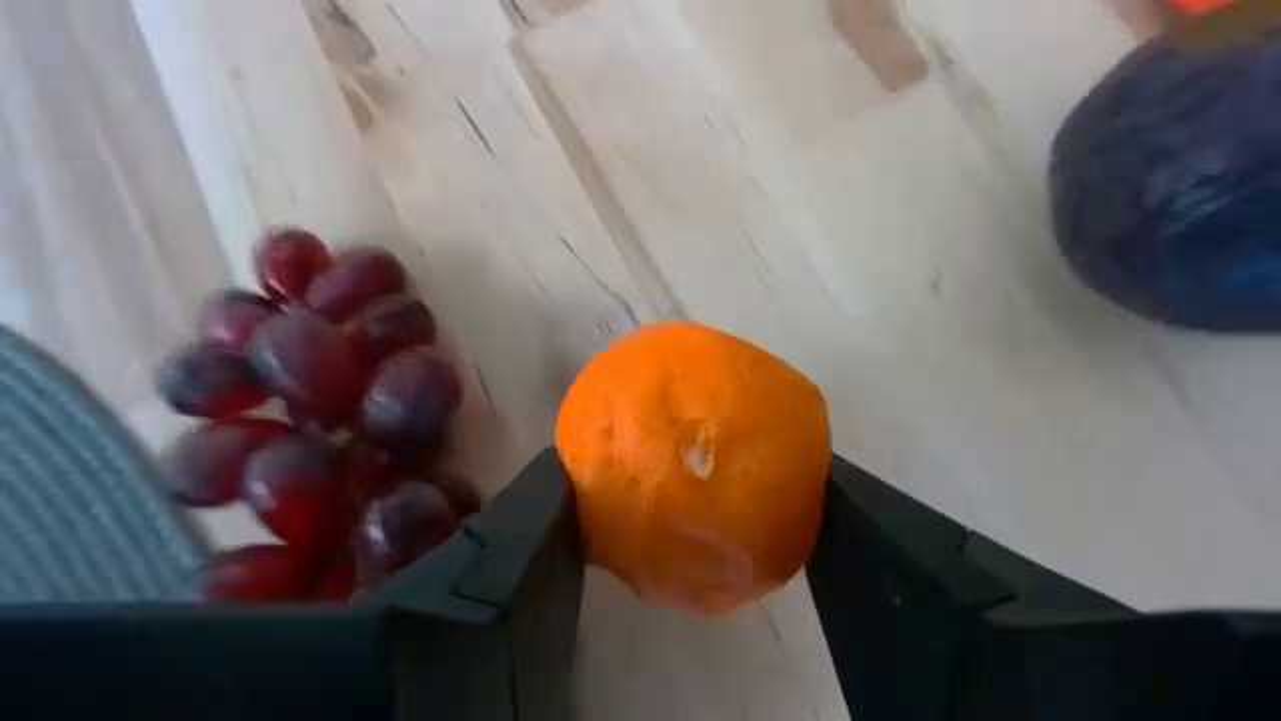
Query: Verify: width of the orange seen at (691, 421) > 1 inch?
Result: yes
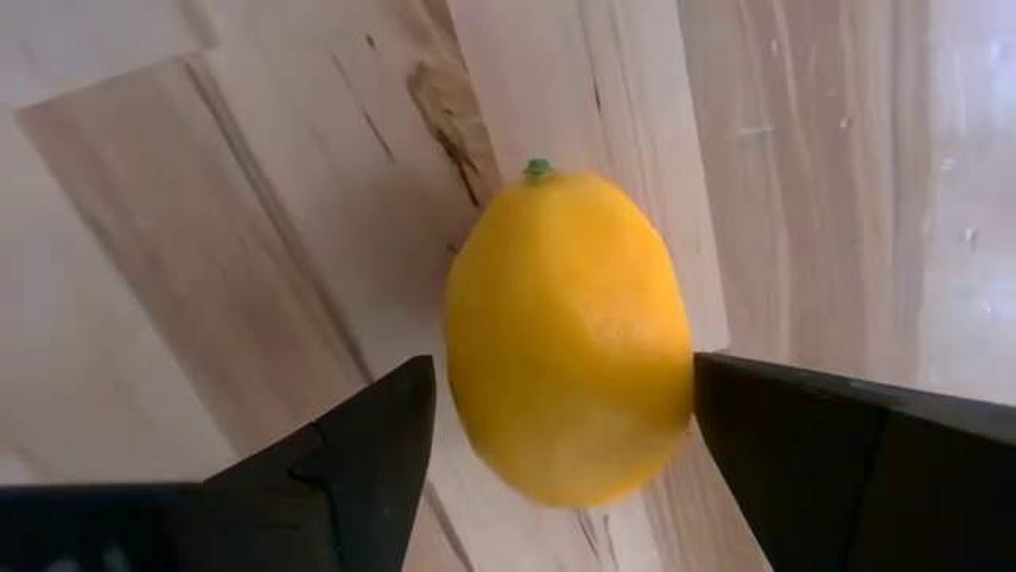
Query: Verify: width of the lemon > 1 inch?
Result: yes
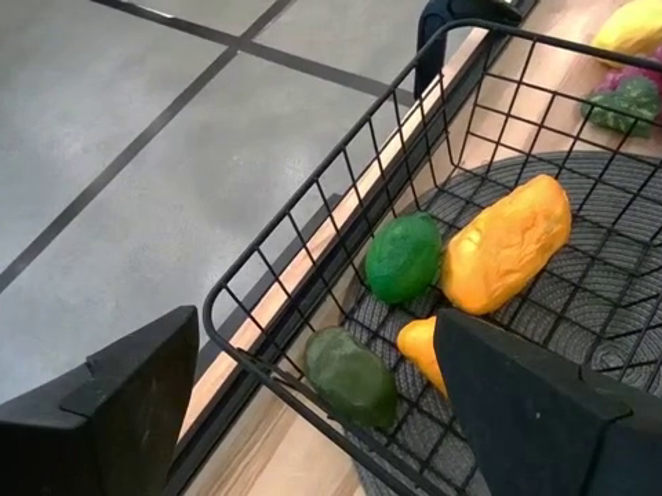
Query: Verify: width of the green fruit seen at (407, 245) > 3 inches?
Result: no
